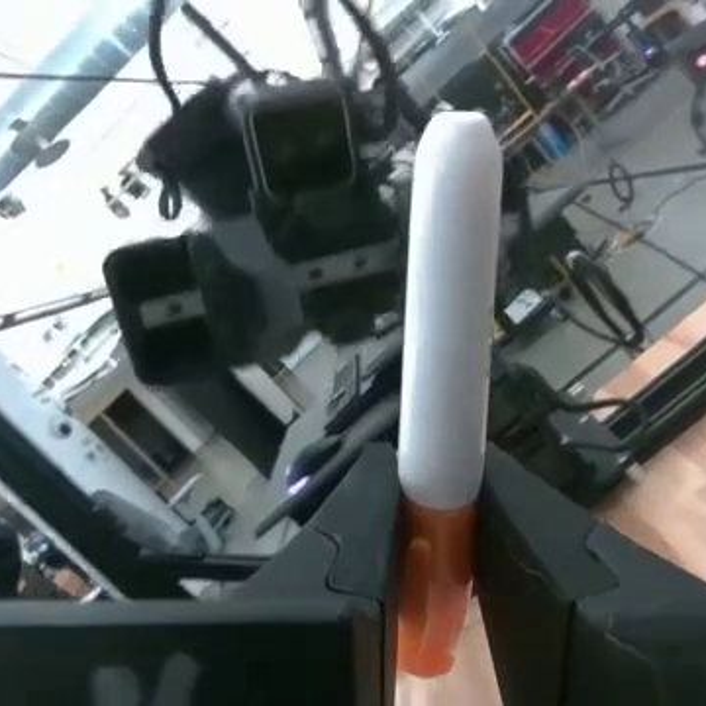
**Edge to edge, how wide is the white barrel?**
1.1 cm

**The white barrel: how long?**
5.2 cm

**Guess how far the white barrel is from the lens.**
8.0 cm

